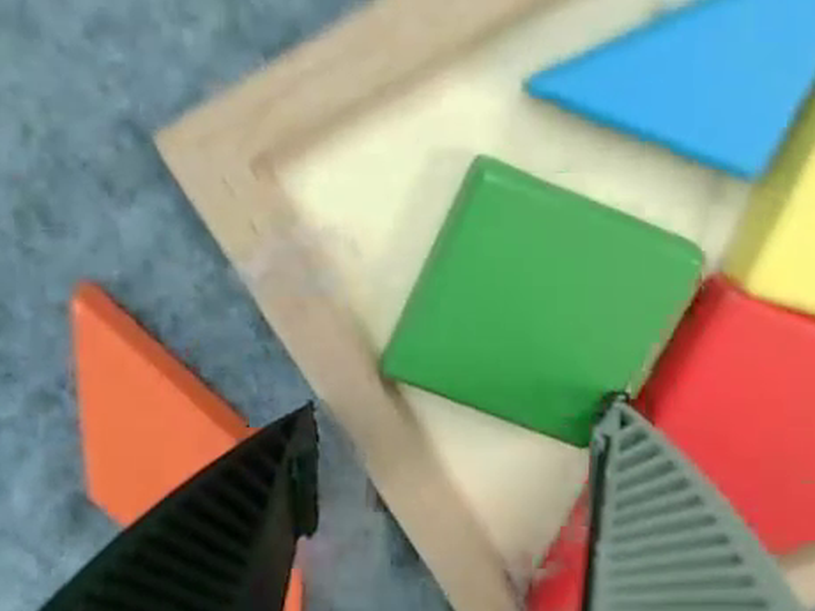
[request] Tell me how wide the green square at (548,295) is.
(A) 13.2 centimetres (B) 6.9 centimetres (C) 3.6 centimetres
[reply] (C)
